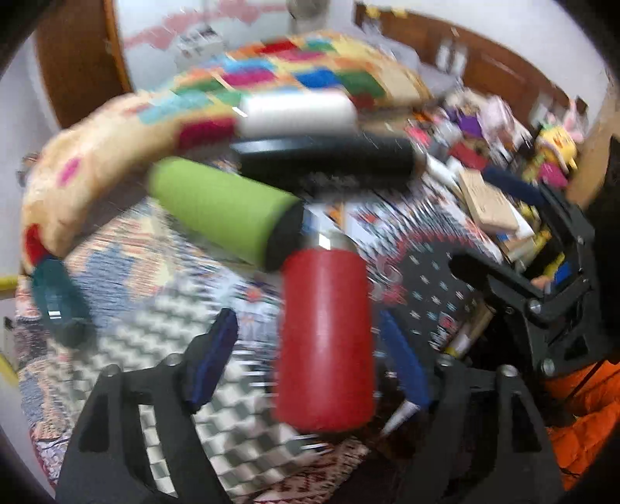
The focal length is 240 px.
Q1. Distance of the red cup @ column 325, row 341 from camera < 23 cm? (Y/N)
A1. Y.

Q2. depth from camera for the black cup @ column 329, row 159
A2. 21.9 cm.

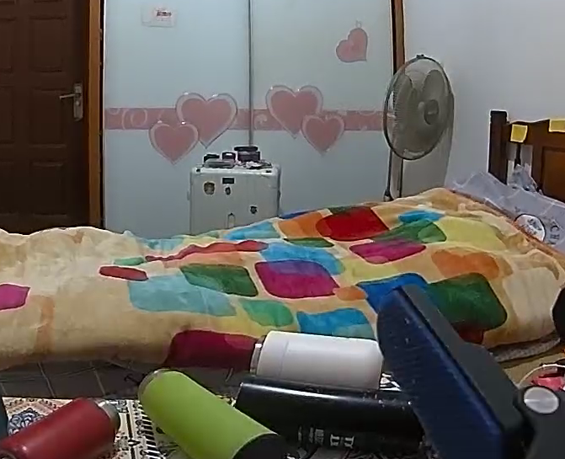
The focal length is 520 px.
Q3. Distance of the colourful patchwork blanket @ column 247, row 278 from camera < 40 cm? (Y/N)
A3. N.

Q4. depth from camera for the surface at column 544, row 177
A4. 164.0 cm.

